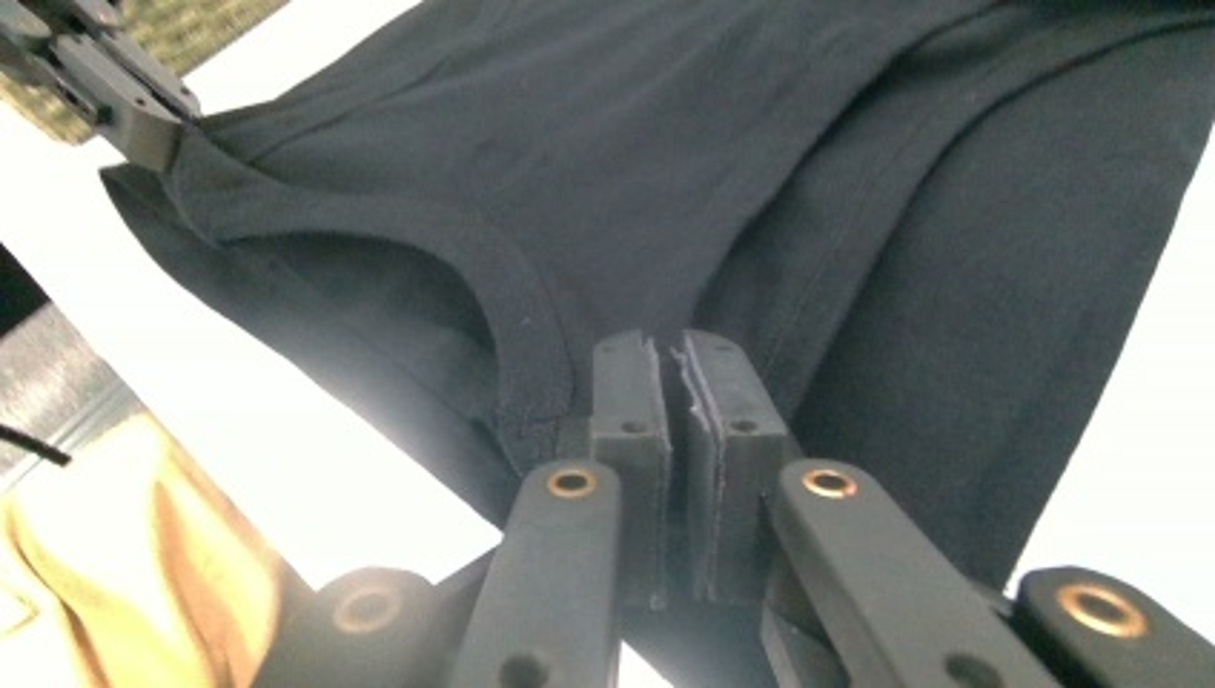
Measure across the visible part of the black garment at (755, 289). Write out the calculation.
Real size ≈ 31.5 cm
Endpoints: (183, 282), (1143, 294)
Size in pixels = √((1143 - 183)² + (294 - 282)²) = 960 px
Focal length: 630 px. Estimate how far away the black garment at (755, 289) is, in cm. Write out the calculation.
Depth = focal length × real size / size in pixels = 630 × 31.5 / 960 = 20.7 cm
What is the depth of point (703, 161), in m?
0.221
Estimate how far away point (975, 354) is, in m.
0.158
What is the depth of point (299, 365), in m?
0.204
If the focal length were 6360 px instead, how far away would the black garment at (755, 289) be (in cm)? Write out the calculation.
Depth = focal length × real size / size in pixels = 6360 × 31.5 / 960 = 208.7 cm
